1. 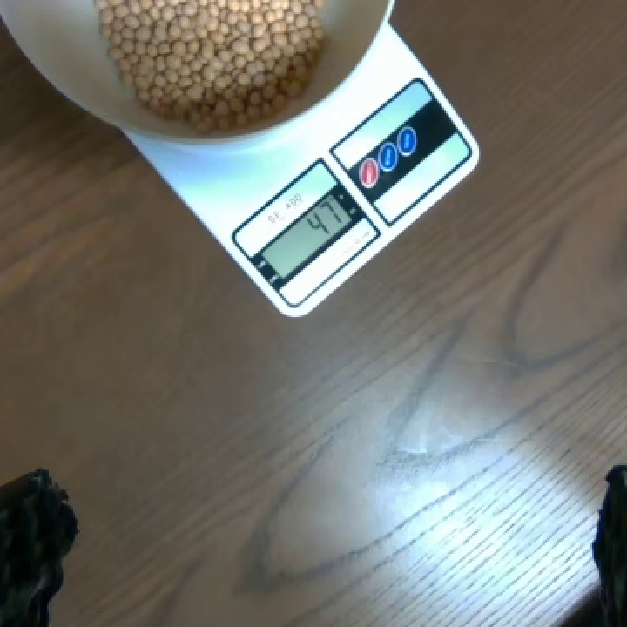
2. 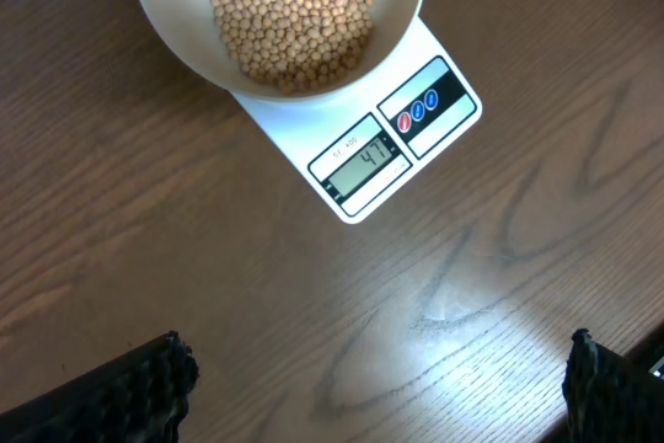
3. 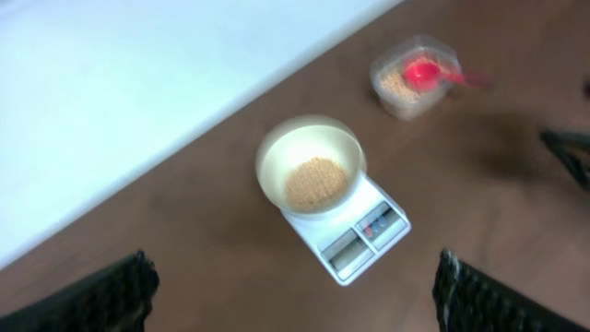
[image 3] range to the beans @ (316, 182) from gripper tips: 43.0cm
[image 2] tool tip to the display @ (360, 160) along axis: 23.7cm
